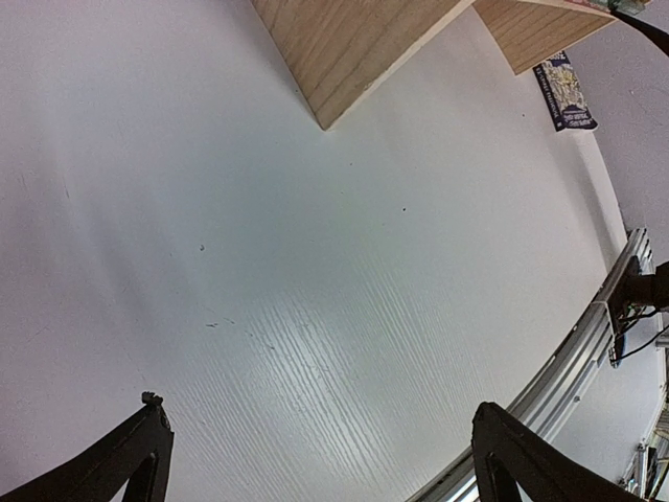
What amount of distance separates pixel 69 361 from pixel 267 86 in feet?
0.979

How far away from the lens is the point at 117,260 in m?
0.248

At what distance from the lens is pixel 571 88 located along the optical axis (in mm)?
518

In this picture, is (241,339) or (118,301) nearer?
(118,301)

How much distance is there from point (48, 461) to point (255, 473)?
0.185 metres

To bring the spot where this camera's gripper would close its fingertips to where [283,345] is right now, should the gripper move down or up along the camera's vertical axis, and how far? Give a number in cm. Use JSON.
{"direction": "down", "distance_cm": 3.2}

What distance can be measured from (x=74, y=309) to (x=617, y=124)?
0.928 m

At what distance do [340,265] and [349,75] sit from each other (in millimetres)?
163

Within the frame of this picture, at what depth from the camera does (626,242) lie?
585 mm

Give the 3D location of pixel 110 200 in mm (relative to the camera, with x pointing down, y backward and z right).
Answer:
(-36, -250, -173)

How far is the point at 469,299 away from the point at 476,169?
0.157 m

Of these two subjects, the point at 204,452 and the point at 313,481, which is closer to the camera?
the point at 204,452

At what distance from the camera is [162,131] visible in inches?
10.72

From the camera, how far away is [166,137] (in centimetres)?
27.3

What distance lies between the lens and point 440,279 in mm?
360

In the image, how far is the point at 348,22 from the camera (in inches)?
9.02

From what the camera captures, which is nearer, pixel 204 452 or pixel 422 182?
pixel 204 452

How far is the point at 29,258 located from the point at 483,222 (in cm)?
46.4

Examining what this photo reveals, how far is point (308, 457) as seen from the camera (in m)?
0.283

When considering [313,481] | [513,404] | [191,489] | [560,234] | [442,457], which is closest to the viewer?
[191,489]

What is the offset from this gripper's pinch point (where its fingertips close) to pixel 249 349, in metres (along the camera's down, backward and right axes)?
(0.033, -0.185, -0.062)

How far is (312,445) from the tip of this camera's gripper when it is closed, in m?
0.231

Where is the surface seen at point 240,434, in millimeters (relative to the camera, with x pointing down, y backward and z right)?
(159, -265, -71)

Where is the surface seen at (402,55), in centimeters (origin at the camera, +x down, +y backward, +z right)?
(-12.4, -20.8, 5.1)

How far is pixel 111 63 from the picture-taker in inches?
10.16

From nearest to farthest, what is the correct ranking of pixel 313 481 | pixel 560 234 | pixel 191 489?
pixel 191 489 < pixel 313 481 < pixel 560 234

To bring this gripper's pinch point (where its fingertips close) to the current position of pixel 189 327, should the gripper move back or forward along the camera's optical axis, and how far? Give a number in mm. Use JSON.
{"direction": "forward", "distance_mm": 170}
